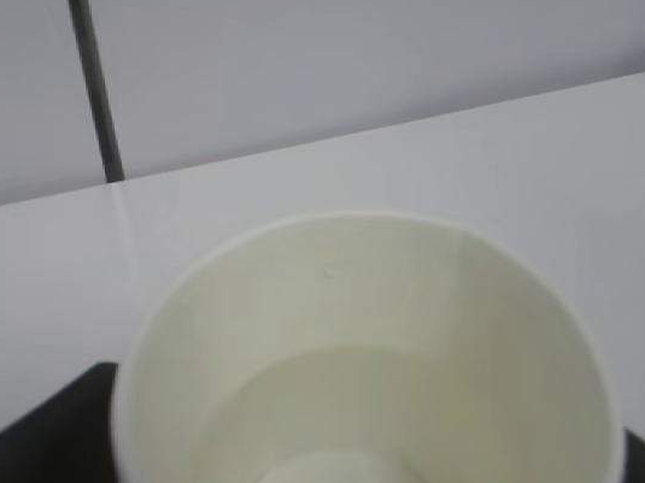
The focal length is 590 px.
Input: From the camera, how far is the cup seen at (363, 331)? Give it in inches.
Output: Around 5.3 in
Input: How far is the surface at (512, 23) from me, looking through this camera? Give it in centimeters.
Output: Around 35.6 cm
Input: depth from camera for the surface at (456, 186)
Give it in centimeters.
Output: Around 29.0 cm
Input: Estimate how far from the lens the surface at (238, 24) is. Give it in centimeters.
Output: Around 27.2 cm
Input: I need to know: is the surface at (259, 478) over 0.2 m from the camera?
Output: No
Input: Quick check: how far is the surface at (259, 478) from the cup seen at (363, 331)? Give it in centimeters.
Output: Around 5.5 cm
